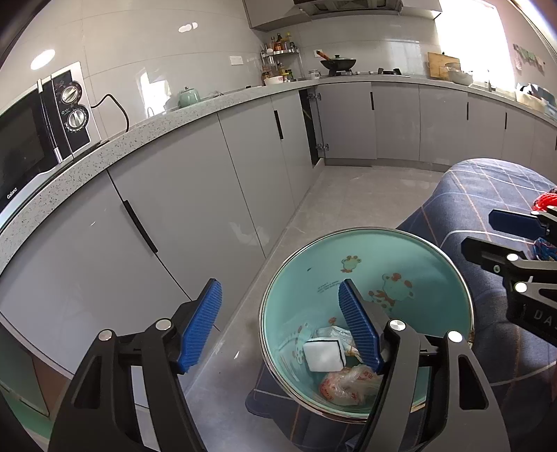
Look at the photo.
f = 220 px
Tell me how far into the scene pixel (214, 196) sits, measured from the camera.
64.3 centimeters
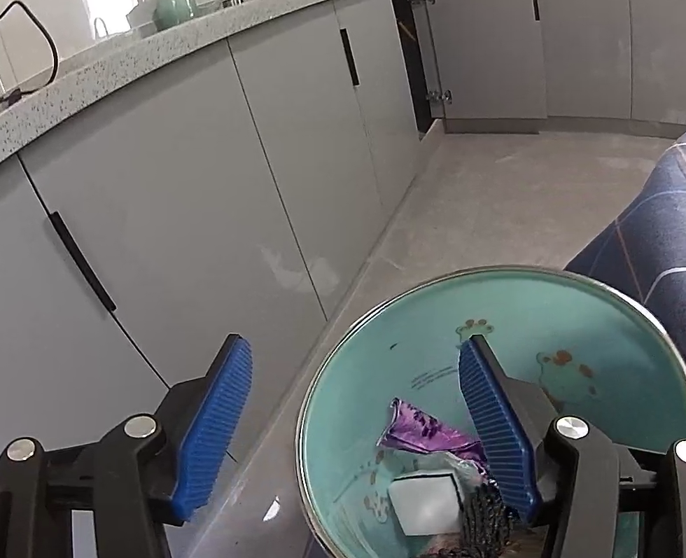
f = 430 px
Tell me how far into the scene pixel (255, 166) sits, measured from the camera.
72.0 centimeters
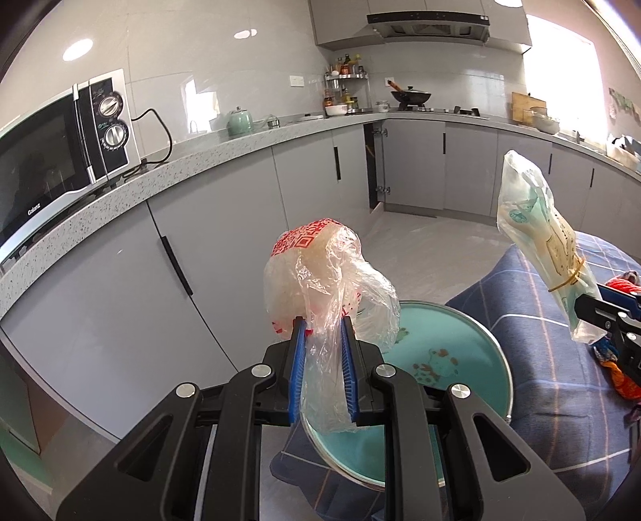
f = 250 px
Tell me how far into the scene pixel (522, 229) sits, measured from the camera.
13.1 centimeters
